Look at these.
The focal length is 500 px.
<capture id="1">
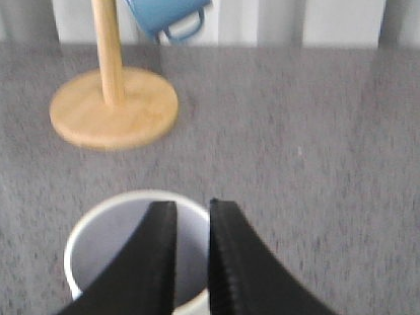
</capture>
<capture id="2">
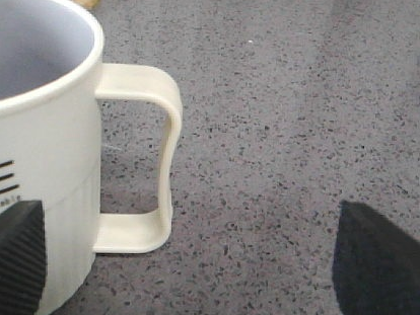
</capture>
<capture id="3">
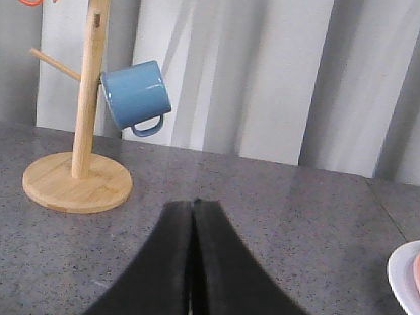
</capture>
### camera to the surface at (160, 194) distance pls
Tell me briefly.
It's 63.7 centimeters away.

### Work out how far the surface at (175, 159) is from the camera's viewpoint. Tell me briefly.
Maybe 73.0 centimeters.

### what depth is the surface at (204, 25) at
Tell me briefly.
68.2 centimeters, roughly.

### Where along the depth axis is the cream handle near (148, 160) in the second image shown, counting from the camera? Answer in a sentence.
The cream handle near (148, 160) in the second image shown sits about 25.3 centimeters away.

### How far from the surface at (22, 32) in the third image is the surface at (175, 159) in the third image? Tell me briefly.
About 29.3 centimeters apart.

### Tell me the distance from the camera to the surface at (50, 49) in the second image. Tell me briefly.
About 17.9 centimeters from the camera.

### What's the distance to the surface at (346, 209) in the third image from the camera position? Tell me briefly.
69.0 centimeters or so.

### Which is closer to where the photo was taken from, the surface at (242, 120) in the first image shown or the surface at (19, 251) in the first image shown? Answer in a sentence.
The surface at (19, 251) in the first image shown sits closer.

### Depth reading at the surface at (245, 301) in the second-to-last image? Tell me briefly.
Somewhere near 19.7 centimeters.

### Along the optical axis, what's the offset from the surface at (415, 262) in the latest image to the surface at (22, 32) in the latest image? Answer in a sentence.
The surface at (22, 32) in the latest image sits 18.2 centimeters further back.

